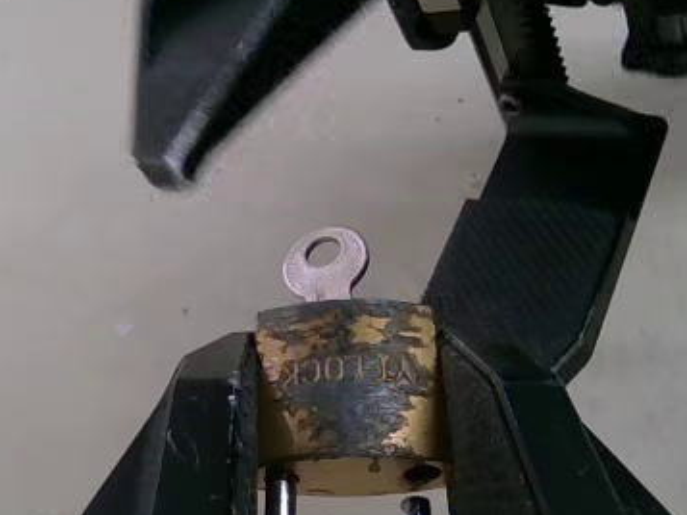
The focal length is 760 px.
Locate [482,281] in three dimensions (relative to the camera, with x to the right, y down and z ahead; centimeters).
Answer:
(2.2, 0.4, 12.4)

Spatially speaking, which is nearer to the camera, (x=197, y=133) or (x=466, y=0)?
(x=197, y=133)

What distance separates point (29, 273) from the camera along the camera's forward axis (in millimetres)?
227

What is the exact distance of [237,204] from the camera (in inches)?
9.69

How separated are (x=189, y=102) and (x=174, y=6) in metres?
0.012

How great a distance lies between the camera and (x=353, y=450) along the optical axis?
0.086 metres

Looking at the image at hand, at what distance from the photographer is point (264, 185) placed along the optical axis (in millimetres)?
252

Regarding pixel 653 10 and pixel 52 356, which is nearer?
pixel 653 10

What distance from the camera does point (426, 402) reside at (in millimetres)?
91

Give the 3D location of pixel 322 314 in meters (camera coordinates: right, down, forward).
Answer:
(-0.003, 0.007, 0.094)

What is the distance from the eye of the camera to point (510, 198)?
5.19 inches

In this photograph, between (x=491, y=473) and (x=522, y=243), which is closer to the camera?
(x=491, y=473)

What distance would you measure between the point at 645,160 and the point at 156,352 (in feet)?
0.437

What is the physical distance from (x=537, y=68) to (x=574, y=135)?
0.013 m

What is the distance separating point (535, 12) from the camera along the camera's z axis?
0.129 m

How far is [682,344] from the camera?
0.209m

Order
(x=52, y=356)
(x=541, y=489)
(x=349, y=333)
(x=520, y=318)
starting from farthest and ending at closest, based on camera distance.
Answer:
1. (x=52, y=356)
2. (x=520, y=318)
3. (x=349, y=333)
4. (x=541, y=489)

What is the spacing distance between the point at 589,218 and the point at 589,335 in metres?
0.020

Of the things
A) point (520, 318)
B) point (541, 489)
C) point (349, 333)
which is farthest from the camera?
point (520, 318)

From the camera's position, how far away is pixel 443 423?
91mm

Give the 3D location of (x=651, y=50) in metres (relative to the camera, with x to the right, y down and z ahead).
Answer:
(0.047, -0.032, 0.124)

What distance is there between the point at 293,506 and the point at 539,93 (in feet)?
0.277

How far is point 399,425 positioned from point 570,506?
0.027 m
